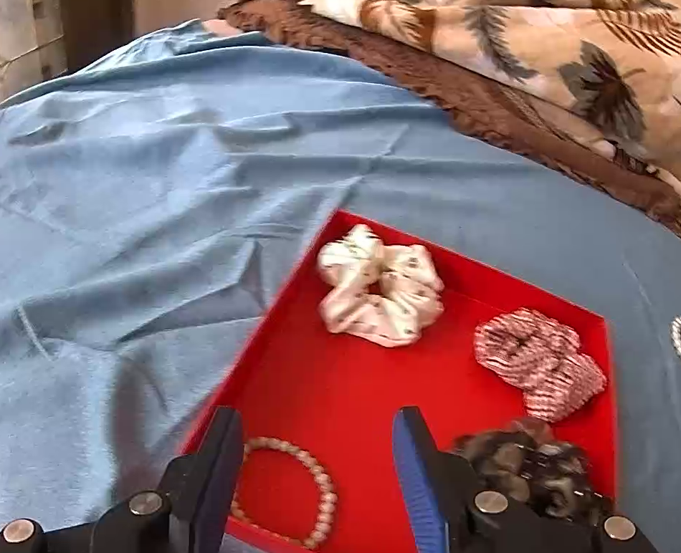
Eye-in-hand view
[INFO] the point at column 38, row 26 distance from viewpoint: 70 cm
[INFO] the point at column 512, row 478-to-point at column 621, row 399 depth gap: 11 cm
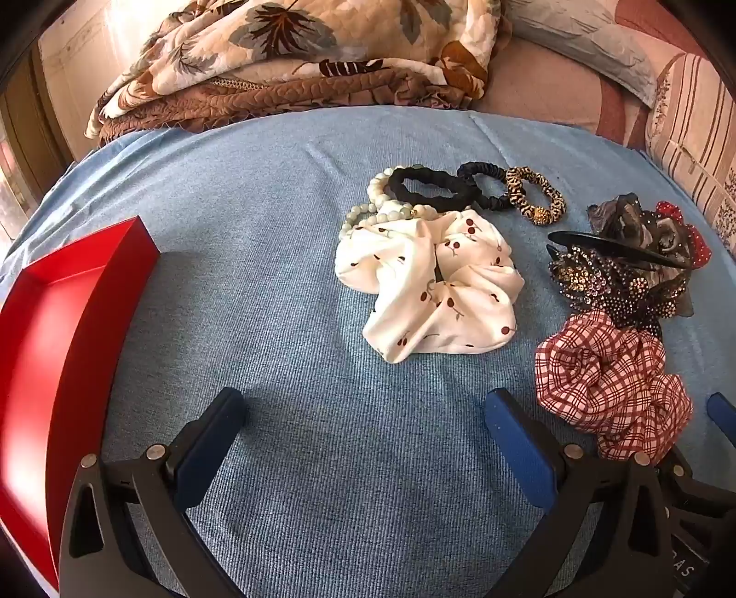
[INFO] the point at column 478, row 221 distance from viewpoint: 13 cm
